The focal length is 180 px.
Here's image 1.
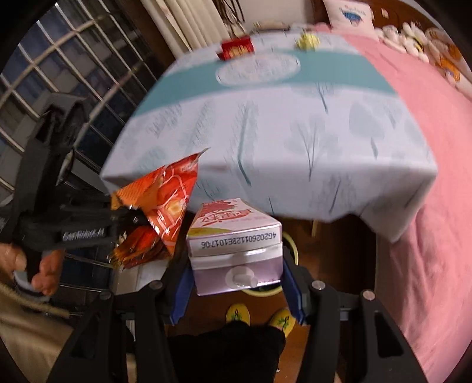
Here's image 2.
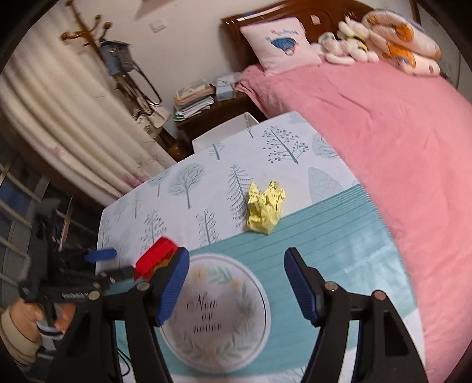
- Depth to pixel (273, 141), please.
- 14.2 inches
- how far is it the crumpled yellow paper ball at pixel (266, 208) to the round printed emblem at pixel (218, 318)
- 7.0 inches
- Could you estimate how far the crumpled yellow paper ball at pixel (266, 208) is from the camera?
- 9.4 inches
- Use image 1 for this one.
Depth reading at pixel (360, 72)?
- 9.7 inches
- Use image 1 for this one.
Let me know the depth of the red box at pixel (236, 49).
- 14.3 inches
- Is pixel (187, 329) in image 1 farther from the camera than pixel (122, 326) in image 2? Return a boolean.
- True
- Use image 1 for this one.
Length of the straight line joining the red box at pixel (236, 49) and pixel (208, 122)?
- 11.9 inches
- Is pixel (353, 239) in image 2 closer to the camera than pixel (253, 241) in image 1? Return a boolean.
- False
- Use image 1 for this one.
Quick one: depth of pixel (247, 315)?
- 27.5 inches
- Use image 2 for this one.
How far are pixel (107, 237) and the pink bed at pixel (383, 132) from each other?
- 35.7 inches
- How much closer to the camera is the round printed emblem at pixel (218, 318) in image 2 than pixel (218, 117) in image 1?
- 2.0 inches
